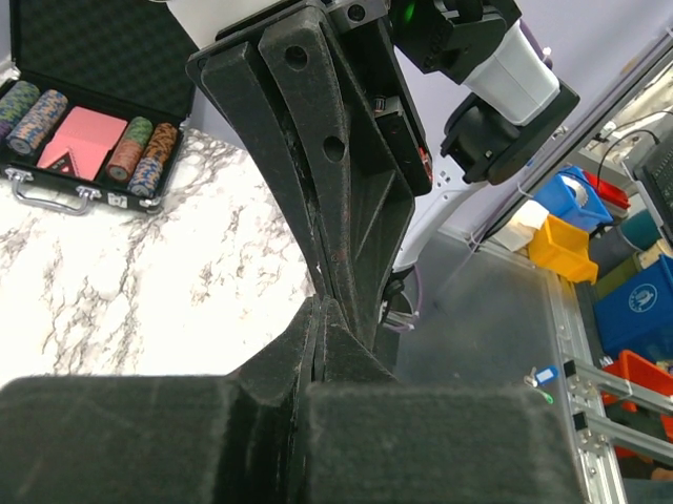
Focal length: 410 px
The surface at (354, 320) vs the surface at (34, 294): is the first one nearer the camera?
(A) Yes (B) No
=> A
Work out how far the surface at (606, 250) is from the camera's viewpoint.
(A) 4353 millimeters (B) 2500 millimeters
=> B
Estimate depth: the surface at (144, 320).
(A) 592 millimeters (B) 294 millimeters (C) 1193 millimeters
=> A
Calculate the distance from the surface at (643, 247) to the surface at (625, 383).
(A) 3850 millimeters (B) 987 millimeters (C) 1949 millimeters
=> C
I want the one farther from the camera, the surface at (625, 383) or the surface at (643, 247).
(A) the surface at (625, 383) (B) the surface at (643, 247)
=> B
